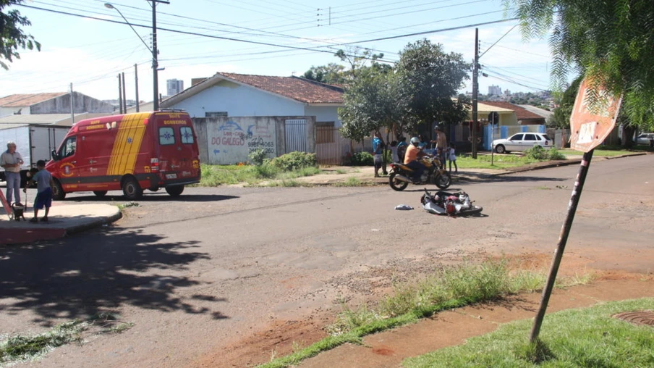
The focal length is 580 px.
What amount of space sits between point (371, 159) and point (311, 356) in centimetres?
2433

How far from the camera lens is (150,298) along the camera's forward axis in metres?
6.86

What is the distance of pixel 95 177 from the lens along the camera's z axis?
18062 mm

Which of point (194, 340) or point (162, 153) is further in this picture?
point (162, 153)

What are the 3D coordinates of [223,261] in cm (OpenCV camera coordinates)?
(-154, 116, 864)

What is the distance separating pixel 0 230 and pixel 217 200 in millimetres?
6120

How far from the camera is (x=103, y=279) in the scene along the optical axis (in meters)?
7.73

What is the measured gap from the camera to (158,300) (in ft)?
22.2

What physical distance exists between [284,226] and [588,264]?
5714mm

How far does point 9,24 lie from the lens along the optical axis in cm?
1151

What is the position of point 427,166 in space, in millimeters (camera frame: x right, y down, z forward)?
(3049, -539, 17672)

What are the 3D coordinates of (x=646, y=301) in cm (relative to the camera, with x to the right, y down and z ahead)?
(330, 121, 600)

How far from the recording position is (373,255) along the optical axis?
349 inches

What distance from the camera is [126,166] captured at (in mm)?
17406

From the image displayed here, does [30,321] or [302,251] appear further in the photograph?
[302,251]

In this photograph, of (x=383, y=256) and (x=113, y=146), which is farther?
(x=113, y=146)

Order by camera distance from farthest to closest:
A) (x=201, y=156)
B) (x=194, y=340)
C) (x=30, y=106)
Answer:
(x=30, y=106), (x=201, y=156), (x=194, y=340)

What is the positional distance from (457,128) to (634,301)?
123 ft

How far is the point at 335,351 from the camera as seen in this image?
4902 millimetres

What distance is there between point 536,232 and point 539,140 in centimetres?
3114

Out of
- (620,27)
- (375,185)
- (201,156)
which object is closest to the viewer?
(620,27)

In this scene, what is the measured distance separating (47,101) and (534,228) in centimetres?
5601

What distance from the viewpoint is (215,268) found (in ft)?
27.1
